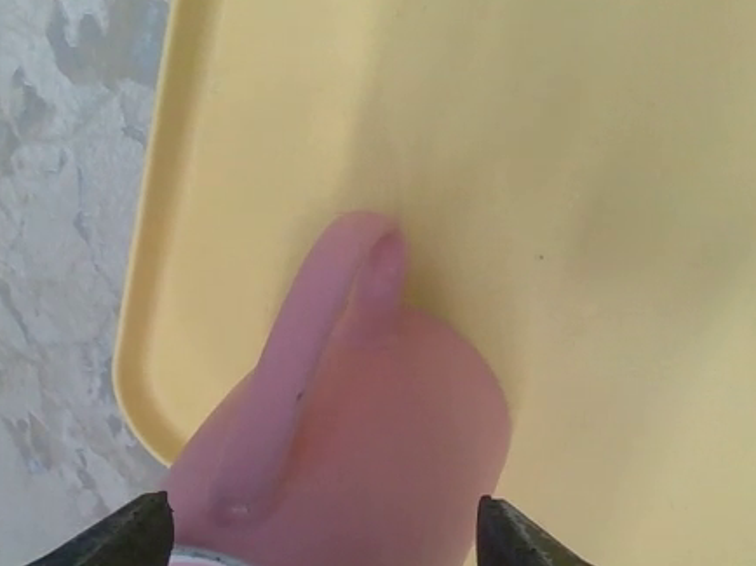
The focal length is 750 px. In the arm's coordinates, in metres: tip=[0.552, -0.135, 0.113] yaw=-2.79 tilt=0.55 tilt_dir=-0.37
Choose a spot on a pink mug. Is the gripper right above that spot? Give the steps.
Pink mug: at (333, 472)
Spot straight below the gripper: (329, 502)
Offset right in the image ≈ -0.003 m
Offset up in the image ≈ 0.001 m
Image right, in the arm's axes = (cos(yaw), sin(yaw)) = (cos(-2.79), sin(-2.79)) = (-0.939, -0.344)
Image up, in the arm's axes = (-sin(yaw), cos(yaw)) = (0.344, -0.939)
Move = offset right · image right + offset up · image up = -0.003 · (-0.939, -0.344) + 0.001 · (0.344, -0.939) = (0.003, 0.000) m
New position = tip + move = (0.552, -0.135) + (0.003, 0.000) = (0.555, -0.135) m
Distance to move = √(0.003² + 0.000²) = 0.003 m
Lined up (within 0.02 m)? 0.003 < 0.02, so yes
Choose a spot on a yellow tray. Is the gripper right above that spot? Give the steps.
Yellow tray: at (729, 171)
Spot straight below the gripper: (329, 502)
Offset right in the image ≈ 0.061 m
Offset up in the image ≈ 0.055 m
Image right, in the arm's axes = (cos(yaw), sin(yaw)) = (cos(-2.79), sin(-2.79)) = (-0.939, -0.344)
Image up, in the arm's axes = (-sin(yaw), cos(yaw)) = (0.344, -0.939)
Move = offset right · image right + offset up · image up = 0.061 · (-0.939, -0.344) + 0.055 · (0.344, -0.939) = (-0.038, -0.073) m
New position = tip + move = (0.552, -0.135) + (-0.038, -0.073) = (0.514, -0.208) m
Distance to move = √((-0.038)² + (-0.073)²) = 0.082 m
Lined up (within 0.02 m)? 0.082 ≥ 0.02, so no
